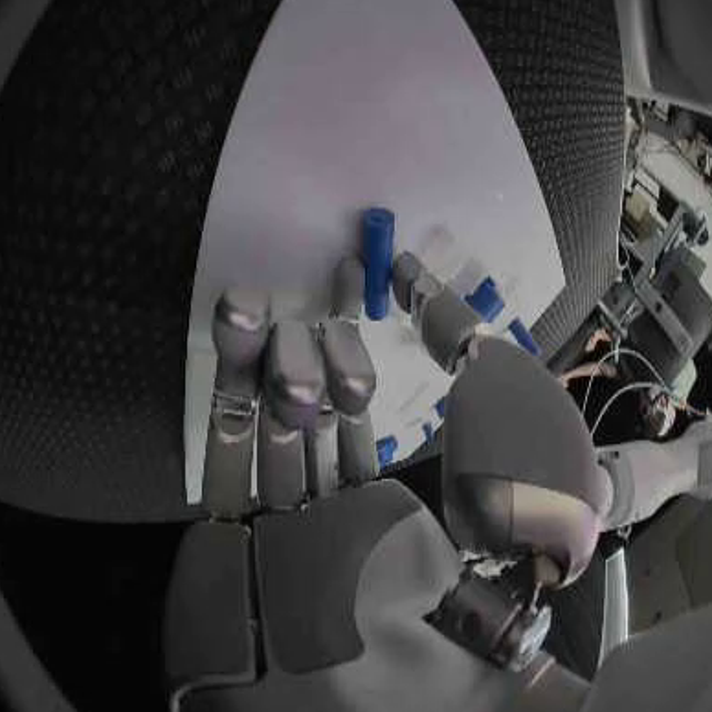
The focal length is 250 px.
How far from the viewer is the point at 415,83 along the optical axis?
0.071 metres

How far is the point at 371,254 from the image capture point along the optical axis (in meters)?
0.111

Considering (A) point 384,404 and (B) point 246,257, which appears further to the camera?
(A) point 384,404

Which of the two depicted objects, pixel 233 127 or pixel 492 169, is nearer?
pixel 233 127

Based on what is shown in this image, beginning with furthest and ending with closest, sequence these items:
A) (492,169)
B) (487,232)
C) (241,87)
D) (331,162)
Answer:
1. (487,232)
2. (492,169)
3. (331,162)
4. (241,87)

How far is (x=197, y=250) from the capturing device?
91 millimetres

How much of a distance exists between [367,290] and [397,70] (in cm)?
8.4

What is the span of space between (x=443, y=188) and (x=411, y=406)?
0.683 ft

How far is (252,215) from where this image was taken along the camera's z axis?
87 mm

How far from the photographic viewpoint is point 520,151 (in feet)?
0.345

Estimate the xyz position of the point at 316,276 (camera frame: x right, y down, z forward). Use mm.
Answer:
(-19, -31, 117)

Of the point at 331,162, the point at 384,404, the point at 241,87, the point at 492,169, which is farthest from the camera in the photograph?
the point at 384,404

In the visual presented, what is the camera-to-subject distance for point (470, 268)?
15.7 centimetres

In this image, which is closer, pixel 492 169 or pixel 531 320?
pixel 492 169

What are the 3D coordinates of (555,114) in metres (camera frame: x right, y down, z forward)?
(0.125, -0.124, 0.094)

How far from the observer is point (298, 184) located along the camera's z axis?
8.6 cm

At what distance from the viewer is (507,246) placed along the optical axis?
157mm

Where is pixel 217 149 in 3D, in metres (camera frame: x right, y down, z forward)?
(-0.052, -0.058, 0.070)

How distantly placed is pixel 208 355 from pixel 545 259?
28.9 cm

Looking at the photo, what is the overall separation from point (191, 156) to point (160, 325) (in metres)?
0.070

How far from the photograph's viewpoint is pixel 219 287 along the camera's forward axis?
3.96 inches

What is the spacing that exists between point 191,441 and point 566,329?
2.189 ft

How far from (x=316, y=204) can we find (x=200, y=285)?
5.8 centimetres
